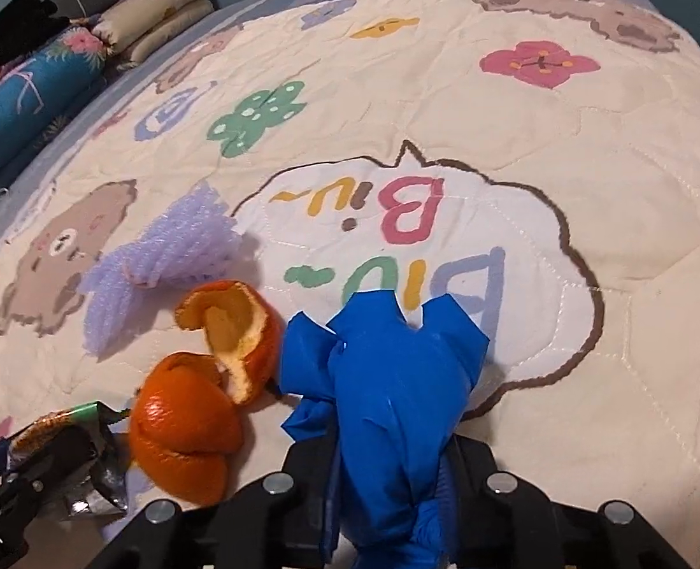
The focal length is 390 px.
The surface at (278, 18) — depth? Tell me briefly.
Looks like 50.1 cm.

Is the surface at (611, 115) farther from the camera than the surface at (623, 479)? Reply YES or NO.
YES

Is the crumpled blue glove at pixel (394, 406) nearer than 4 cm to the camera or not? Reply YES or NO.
NO

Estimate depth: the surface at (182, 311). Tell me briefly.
Depth: 16.5 cm.

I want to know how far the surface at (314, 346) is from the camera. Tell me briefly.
Depth: 11.9 cm.

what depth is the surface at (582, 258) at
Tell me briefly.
Estimated at 13.2 cm.

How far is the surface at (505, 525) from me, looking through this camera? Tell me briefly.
It's roughly 6.0 cm from the lens.

